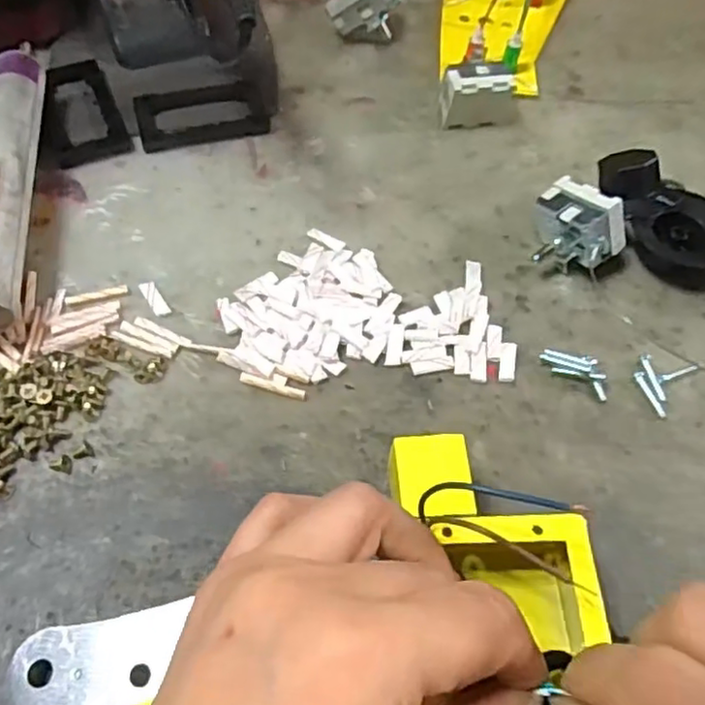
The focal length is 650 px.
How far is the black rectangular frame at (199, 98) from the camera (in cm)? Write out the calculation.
Edge pixels: (137, 125), (264, 103)
True size ≈ 7.7 cm
Size in pixels = √((264 − 137)² + (125 − 103)²) = 129 px
Distance from the camera = focal length × true size / size in pixels = 650 × 7.7 / 129 = 38.8 cm
